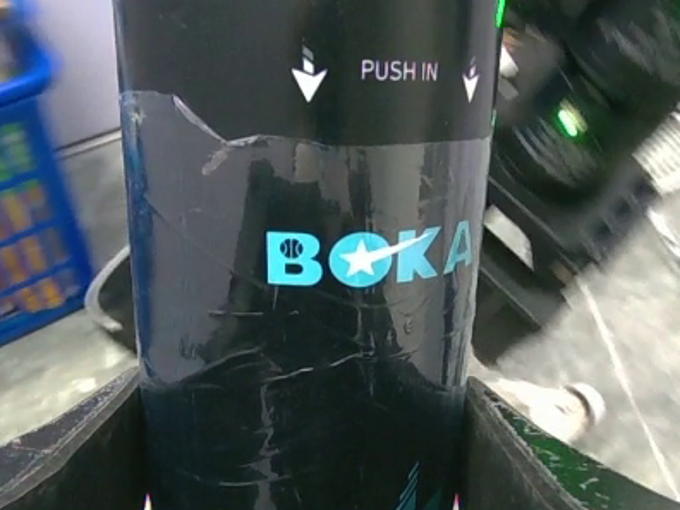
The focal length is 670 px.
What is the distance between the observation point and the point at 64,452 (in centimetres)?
9.3

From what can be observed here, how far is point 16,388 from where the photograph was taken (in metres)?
0.48

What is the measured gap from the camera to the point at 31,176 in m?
0.43

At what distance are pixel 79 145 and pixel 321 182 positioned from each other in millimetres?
668

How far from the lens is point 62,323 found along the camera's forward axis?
0.52 meters

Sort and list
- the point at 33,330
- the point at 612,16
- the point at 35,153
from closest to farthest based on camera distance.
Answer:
1. the point at 612,16
2. the point at 35,153
3. the point at 33,330

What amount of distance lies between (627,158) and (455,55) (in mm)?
184

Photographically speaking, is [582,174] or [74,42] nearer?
[582,174]

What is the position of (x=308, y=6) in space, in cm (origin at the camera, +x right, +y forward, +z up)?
(-0.4, 9.3, 3.3)

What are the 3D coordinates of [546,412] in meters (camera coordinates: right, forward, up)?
(0.137, 0.440, -0.105)

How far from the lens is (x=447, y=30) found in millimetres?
101

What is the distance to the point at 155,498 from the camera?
125mm

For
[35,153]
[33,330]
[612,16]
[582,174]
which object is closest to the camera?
[612,16]

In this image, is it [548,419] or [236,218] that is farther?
[548,419]

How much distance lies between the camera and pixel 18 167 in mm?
422

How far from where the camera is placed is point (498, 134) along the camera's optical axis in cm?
28.0

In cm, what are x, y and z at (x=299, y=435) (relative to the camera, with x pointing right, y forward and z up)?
(-0.7, 10.7, -2.9)

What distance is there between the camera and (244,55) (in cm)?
9.5

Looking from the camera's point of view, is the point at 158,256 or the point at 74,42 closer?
the point at 158,256

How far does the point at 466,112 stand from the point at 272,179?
33mm

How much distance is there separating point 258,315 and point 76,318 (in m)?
0.47

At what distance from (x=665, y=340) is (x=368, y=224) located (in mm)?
451

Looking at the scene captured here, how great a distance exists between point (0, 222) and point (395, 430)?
1.332 feet
